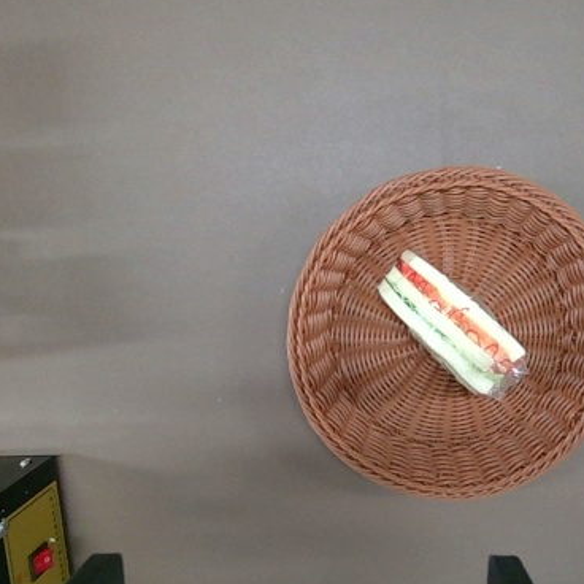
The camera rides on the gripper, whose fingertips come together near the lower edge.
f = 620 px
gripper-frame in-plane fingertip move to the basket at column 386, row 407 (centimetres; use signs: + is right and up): +4.3, -5.7
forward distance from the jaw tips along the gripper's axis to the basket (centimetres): 42.6
